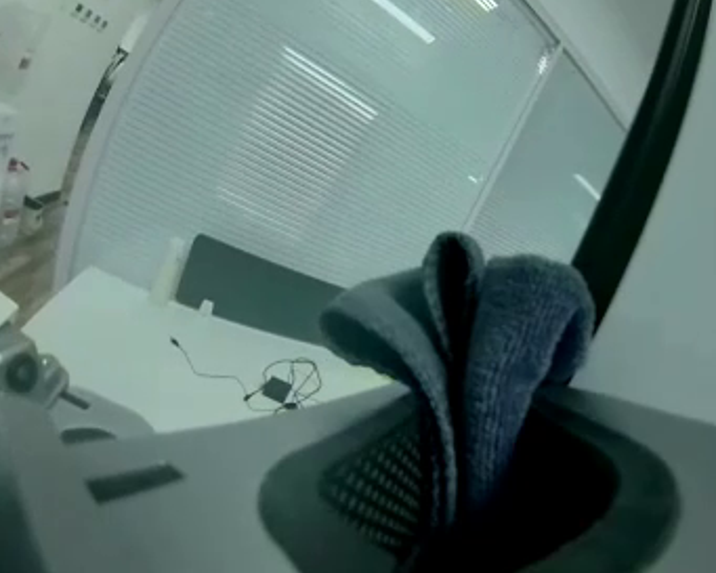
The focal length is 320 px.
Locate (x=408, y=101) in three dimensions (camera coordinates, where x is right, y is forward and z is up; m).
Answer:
(0.144, 0.994, 0.645)

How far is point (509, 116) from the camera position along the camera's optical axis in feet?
3.528

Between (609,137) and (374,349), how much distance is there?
1913 millimetres

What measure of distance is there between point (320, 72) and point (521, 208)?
1.007m

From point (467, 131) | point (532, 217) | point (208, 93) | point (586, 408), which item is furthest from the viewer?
point (532, 217)

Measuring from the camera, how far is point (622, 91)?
1.077m

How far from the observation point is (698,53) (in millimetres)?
49

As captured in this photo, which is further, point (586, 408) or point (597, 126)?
point (597, 126)

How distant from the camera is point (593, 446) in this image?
5.8 centimetres

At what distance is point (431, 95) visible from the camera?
39.20 inches

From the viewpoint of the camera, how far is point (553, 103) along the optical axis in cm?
108.2

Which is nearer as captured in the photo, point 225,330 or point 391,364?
point 391,364

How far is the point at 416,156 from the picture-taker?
1.076 meters

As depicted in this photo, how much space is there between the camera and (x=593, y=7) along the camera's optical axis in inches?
33.74

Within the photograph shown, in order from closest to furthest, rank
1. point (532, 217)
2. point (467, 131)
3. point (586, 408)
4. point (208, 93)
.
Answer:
point (586, 408) < point (208, 93) < point (467, 131) < point (532, 217)

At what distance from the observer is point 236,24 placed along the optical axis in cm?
80.7

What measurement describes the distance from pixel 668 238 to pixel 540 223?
1500 millimetres

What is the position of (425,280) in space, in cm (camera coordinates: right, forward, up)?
(2.1, 9.9, 0.2)

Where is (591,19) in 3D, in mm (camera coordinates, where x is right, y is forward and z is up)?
(1024, 889, 1278)

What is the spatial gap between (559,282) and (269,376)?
100.9 cm

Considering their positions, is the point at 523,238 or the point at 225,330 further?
the point at 523,238

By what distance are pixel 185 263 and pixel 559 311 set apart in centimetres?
112.8

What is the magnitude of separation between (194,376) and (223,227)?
1.486 ft
